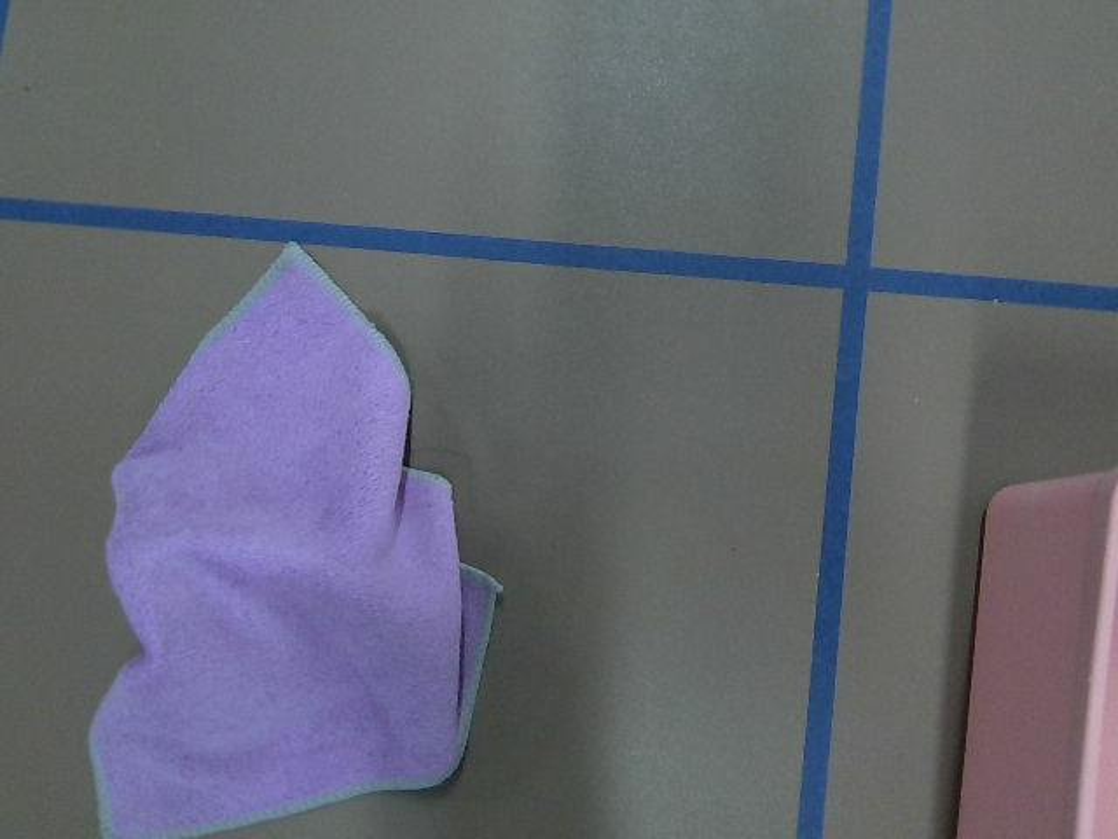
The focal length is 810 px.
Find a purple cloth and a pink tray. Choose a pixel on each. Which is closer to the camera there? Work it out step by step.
Purple cloth: at (308, 616), depth ~ 31.6 cm
Pink tray: at (1042, 724), depth ~ 25.7 cm
Depths: 25.7 < 31.6
Closer: pink tray
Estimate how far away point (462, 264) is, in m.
0.35
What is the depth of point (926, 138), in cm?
34.1
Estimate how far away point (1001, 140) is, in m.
0.34
